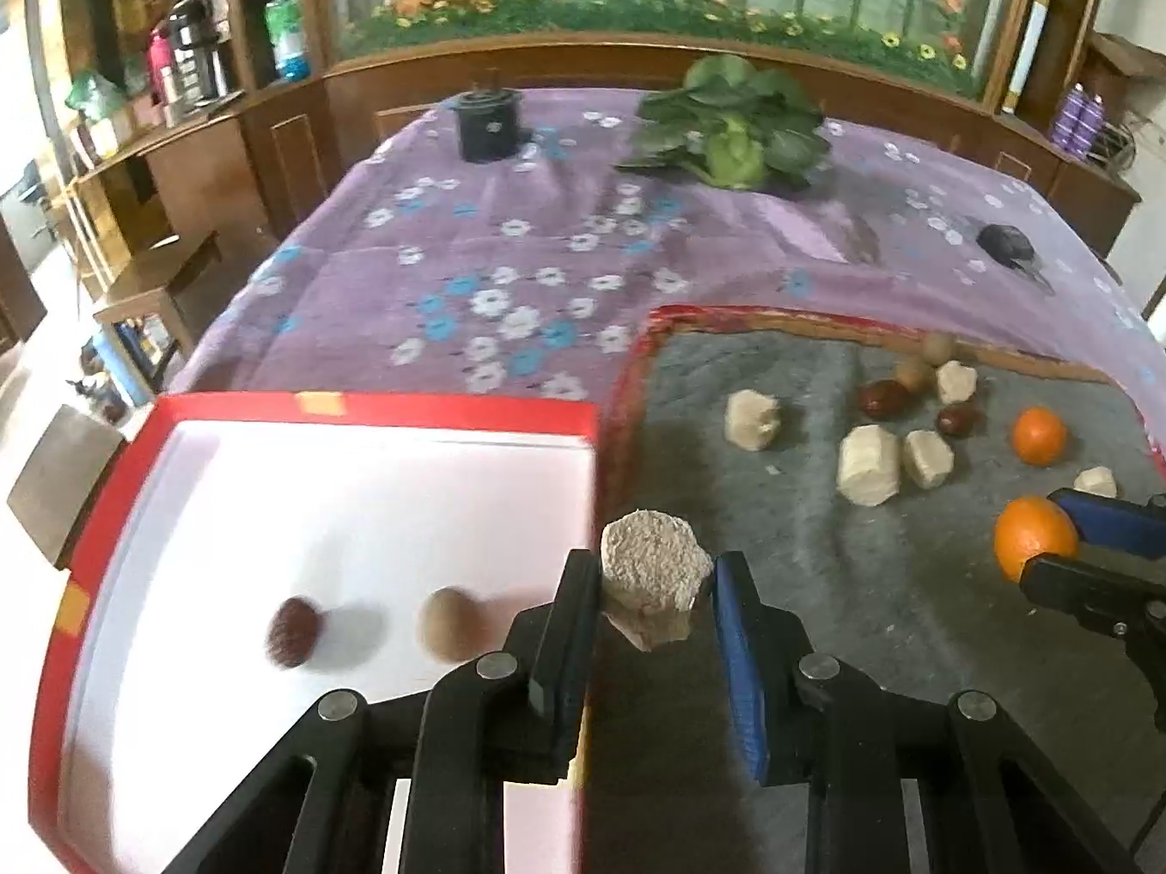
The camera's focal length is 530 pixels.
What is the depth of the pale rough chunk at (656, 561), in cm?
12.6
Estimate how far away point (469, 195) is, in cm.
38.8
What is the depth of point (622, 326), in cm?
29.5
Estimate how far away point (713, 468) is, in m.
0.234
